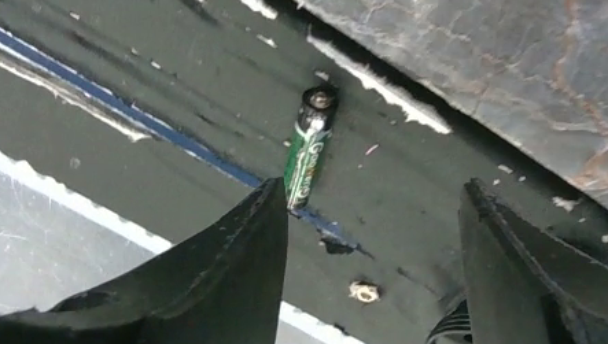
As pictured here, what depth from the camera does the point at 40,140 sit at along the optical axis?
21.0 cm

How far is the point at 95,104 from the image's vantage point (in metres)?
0.189

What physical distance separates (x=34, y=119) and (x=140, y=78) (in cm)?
4.6

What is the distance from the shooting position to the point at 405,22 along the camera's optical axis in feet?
0.460

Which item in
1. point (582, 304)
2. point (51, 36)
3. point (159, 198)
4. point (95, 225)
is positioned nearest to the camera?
point (582, 304)

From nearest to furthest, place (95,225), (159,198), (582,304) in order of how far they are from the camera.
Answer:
(582,304) < (159,198) < (95,225)

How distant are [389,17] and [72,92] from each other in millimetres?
103

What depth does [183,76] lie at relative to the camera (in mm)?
174

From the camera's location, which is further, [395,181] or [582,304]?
[395,181]

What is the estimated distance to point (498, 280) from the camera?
0.098 m

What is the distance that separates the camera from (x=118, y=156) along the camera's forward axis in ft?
0.669

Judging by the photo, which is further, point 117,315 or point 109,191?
point 109,191

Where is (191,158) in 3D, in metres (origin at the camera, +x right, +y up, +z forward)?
(-0.035, 0.005, 0.194)

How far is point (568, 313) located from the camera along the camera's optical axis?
66 mm

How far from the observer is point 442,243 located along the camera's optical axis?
0.192 metres

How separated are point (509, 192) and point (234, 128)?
8.5 cm

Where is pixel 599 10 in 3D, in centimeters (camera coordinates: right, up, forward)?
(6.6, 3.6, 12.3)

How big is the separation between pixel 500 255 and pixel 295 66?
0.084 metres

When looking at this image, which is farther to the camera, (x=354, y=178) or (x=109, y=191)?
(x=109, y=191)

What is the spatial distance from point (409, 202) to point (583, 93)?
0.209 ft

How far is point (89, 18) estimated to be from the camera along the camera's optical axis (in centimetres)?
17.0

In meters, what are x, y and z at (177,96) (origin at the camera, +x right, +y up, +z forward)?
(-0.037, 0.023, 0.181)

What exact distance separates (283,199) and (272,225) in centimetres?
1.5
